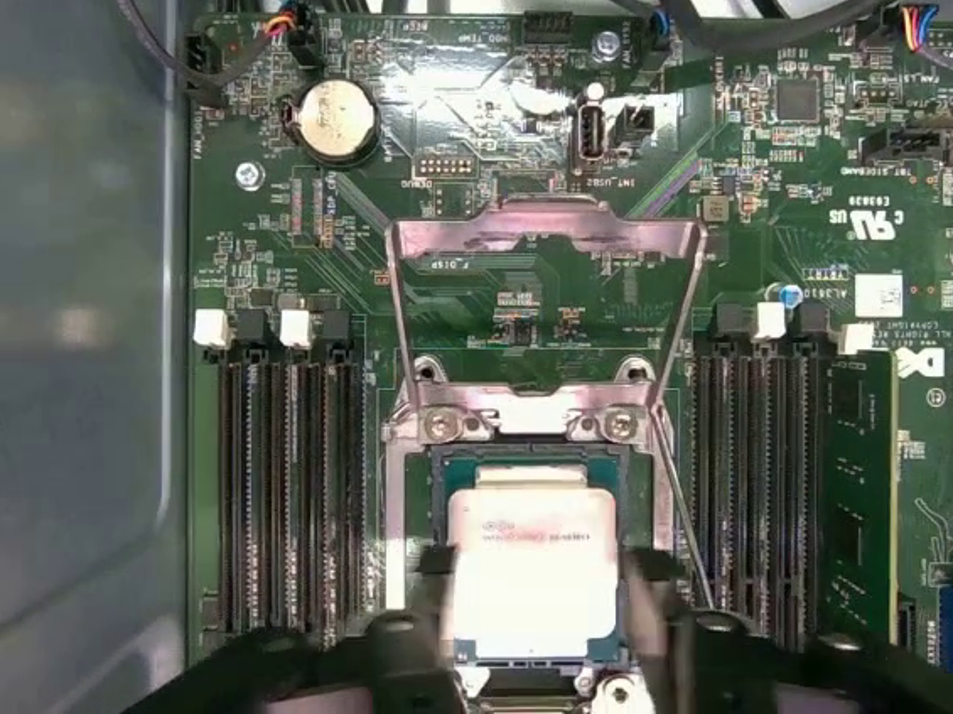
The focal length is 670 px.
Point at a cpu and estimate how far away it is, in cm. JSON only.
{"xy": [533, 552], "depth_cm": 16.8}
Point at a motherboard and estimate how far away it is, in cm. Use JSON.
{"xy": [778, 176], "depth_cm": 18.0}
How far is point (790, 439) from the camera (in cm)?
17.6
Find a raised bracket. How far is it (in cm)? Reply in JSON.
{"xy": [550, 227], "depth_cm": 17.8}
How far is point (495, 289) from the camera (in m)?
0.178
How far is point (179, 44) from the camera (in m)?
0.170
